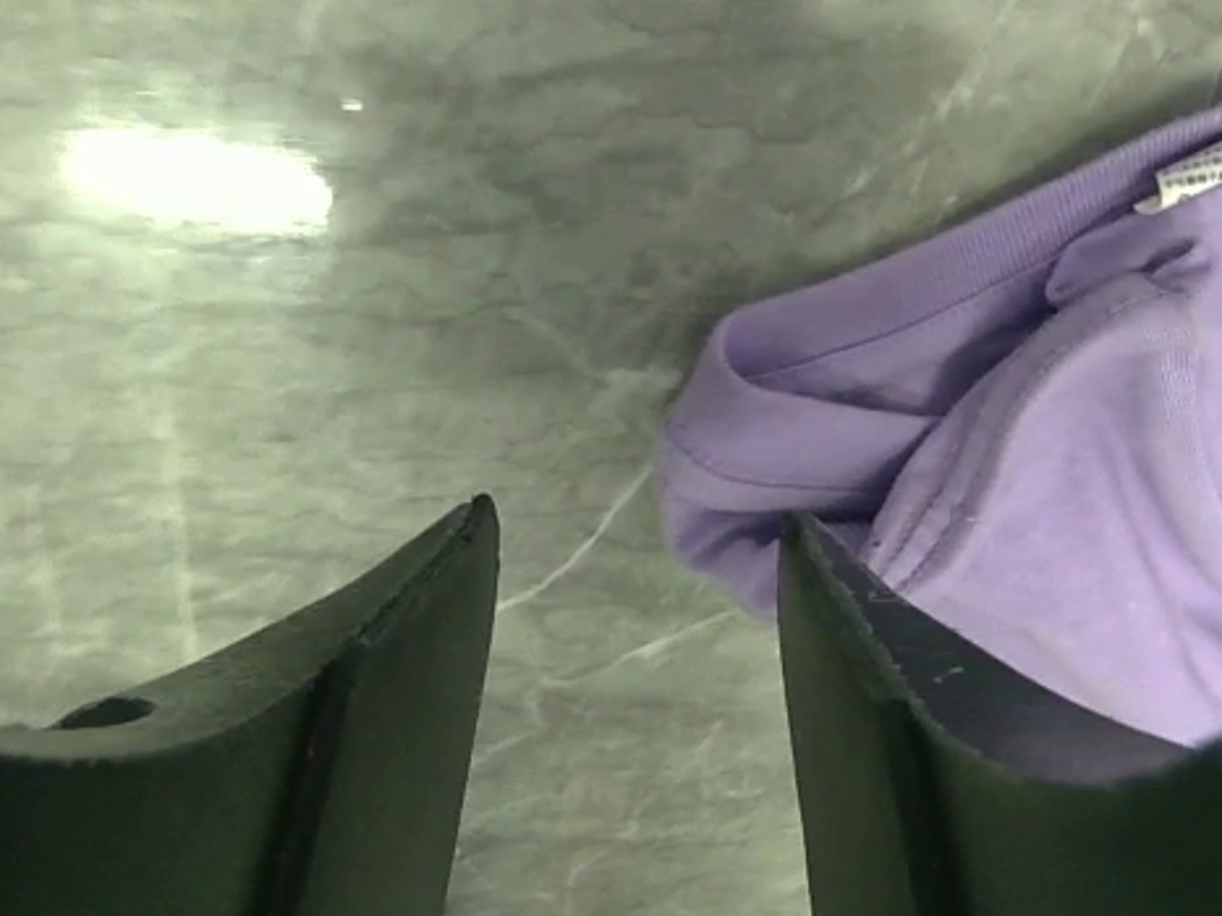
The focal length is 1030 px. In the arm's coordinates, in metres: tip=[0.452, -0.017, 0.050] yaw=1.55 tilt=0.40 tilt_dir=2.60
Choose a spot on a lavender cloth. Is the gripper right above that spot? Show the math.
Lavender cloth: pixel (1189, 454)
Where the gripper would land: (600, 400)
Error right in the picture ≈ 0.103 m
Error up in the picture ≈ -0.009 m
Picture right, in the arm's axes = (cos(yaw), sin(yaw)) = (cos(1.55), sin(1.55)) = (0.021, 1.000)
Picture up, in the arm's axes = (-sin(yaw), cos(yaw)) = (-1.000, 0.021)
Move = error right × picture right + error up × picture up = 0.103 × (0.021, 1.000) + (-0.009) × (-1.000, 0.021) = (0.011, 0.103) m
New position = tip + move = (0.452, -0.017) + (0.011, 0.103) = (0.463, 0.086) m
Distance to move = √(0.011² + 0.103²) = 0.104 m
Lined up (within 0.02 m)? 0.104 ≥ 0.02, so no
